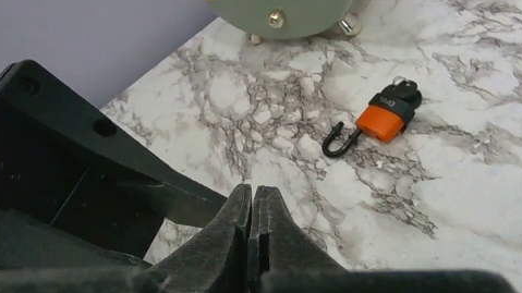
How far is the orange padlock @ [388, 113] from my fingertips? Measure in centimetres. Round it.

That's about 29 cm.

